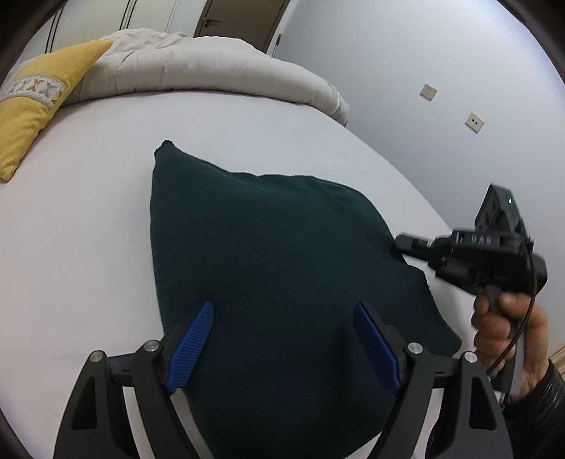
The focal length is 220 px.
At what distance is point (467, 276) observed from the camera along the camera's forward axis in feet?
0.58

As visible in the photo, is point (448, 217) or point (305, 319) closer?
point (305, 319)

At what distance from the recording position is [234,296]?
126 mm

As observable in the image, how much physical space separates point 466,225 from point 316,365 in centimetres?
125.2

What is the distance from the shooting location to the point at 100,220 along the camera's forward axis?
0.511 feet

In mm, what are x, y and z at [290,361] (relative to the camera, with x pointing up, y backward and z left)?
(-69, -115, -4)

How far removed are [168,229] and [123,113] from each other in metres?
0.38

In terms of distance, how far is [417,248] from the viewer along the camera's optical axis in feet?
0.65

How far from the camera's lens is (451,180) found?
89.7cm

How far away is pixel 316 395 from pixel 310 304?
6.1cm

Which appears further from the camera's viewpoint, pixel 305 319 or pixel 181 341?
pixel 305 319

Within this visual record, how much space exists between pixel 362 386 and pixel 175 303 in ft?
0.43

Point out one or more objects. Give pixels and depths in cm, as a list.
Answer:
- dark green garment (268,282): 13.7 cm

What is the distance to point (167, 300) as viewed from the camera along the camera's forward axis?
0.12 meters

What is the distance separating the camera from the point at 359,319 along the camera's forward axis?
10.8 centimetres

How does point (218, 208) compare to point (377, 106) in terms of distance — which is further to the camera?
point (377, 106)

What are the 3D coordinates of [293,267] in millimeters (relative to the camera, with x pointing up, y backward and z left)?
(-16, -150, -7)

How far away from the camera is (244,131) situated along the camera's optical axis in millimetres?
351
